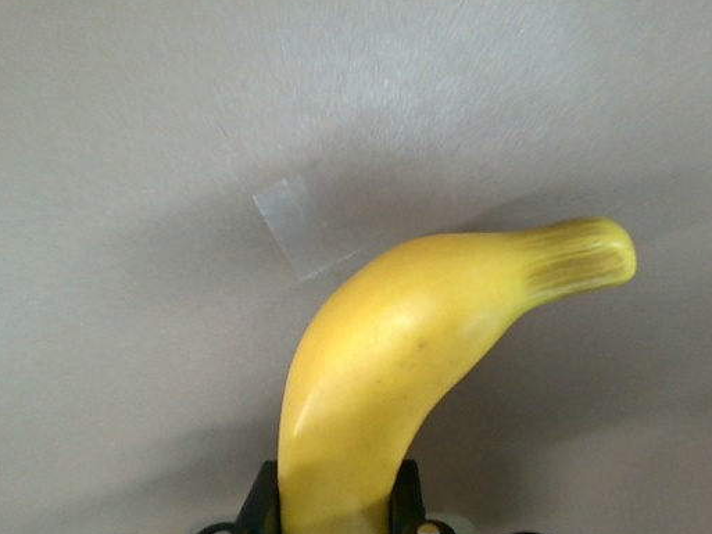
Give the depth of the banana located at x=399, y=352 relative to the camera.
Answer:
128 mm
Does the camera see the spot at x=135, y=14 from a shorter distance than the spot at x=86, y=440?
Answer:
yes
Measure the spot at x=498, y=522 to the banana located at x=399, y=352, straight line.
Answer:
95 mm
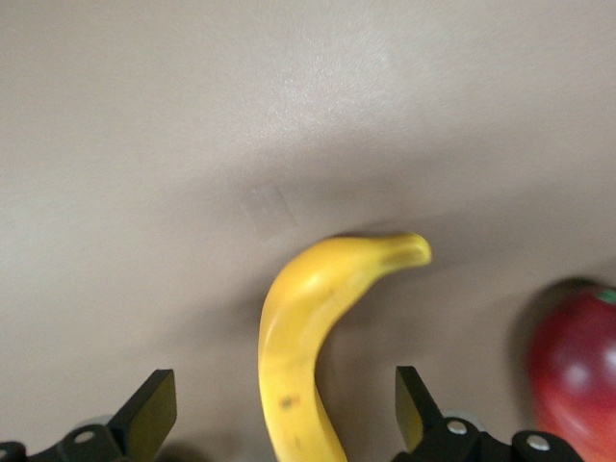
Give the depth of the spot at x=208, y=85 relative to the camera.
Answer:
193 mm
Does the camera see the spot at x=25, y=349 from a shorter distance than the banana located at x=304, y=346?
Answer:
no
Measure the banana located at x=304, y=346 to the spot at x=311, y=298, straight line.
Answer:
26 mm
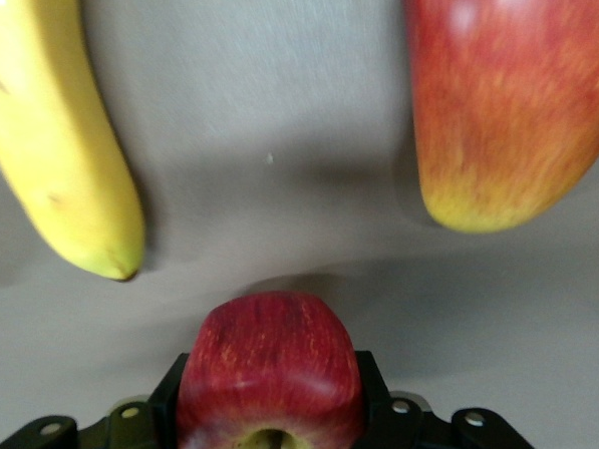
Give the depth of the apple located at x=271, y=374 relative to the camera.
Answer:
117 mm
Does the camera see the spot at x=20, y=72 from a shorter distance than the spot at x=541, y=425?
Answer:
yes
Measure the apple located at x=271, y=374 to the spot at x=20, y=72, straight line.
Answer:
123 mm
